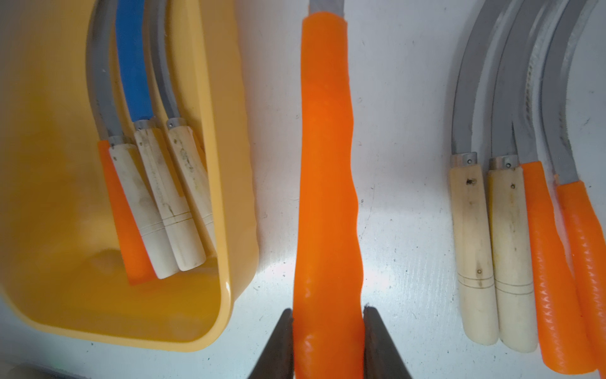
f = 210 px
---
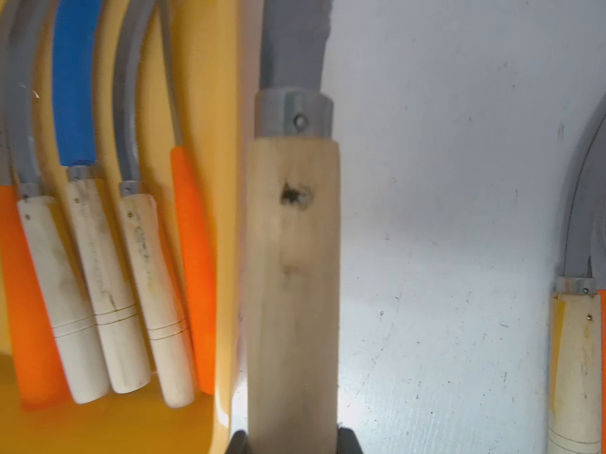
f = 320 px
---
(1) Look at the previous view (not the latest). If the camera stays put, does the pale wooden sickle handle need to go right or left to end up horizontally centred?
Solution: left
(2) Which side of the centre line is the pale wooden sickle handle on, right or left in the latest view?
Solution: left
